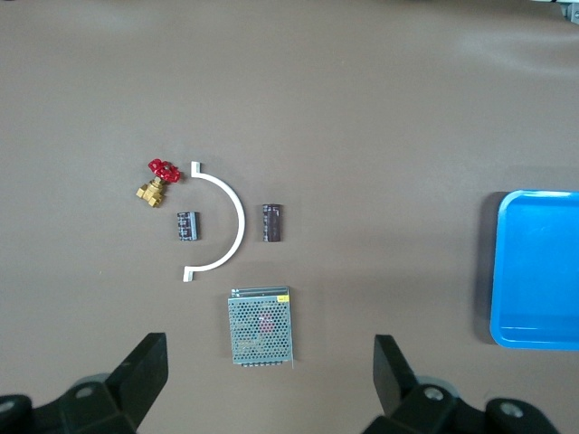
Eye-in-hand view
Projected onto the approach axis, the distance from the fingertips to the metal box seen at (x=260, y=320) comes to 39.4 cm.
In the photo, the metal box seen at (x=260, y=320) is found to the left of the gripper.
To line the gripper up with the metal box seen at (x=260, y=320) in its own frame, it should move 4.3 cm to the left and 13.5 cm down.
